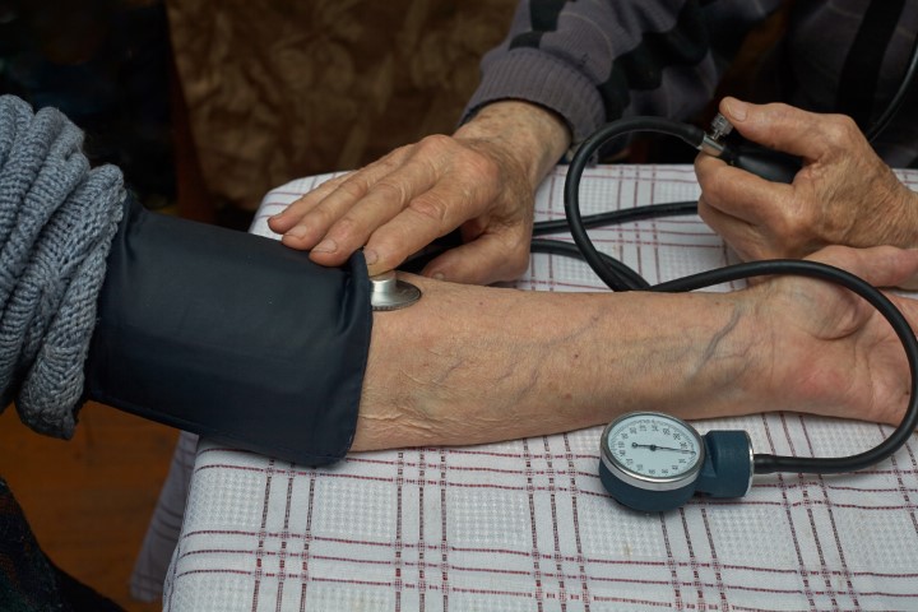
**Question:** Check whether the width of the blood pressure cuff at pixel [231, 338] is under 2.4in. True or false?
**Answer:** False.

